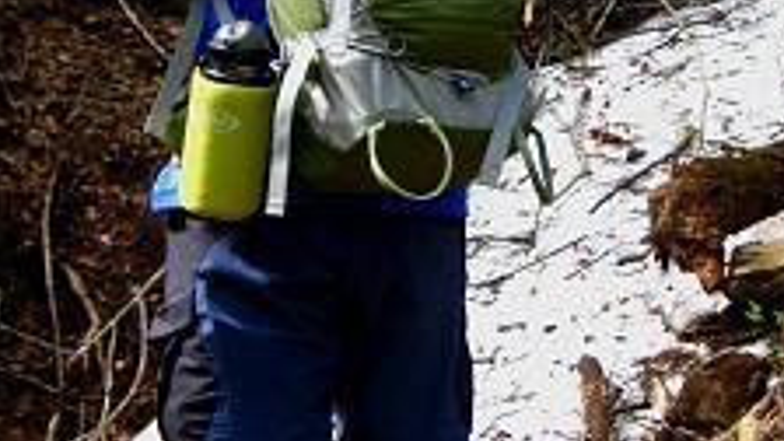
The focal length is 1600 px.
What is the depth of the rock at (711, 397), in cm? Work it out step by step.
Opposite edges: (674, 429), (756, 353)
Real span ≈ 27.2 cm
Span in the image = √((756 - 674)² + (429 - 353)²) = 112 px
Distance from the camera = focal length × real span / span in the image = 1600 × 27.2 / 112 = 388.6 cm
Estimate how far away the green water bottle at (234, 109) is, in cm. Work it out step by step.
Opposite edges: (241, 20), (217, 222)
Real span ≈ 31.5 cm
Span in the image = √((241 - 217)² + (222 - 20)²) = 203 px
Distance from the camera = focal length × real span / span in the image = 1600 × 31.5 / 203 = 248.3 cm
